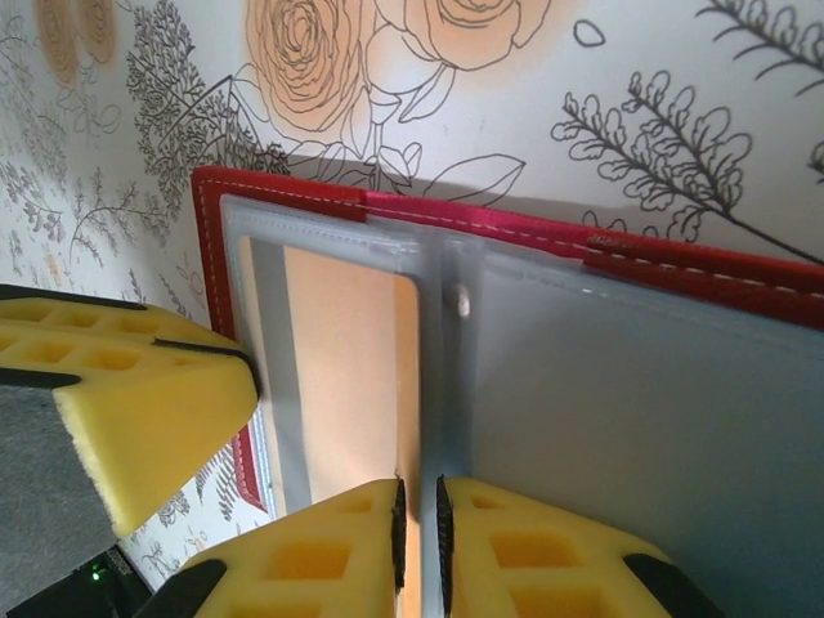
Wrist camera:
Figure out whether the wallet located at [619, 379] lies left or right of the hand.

Right

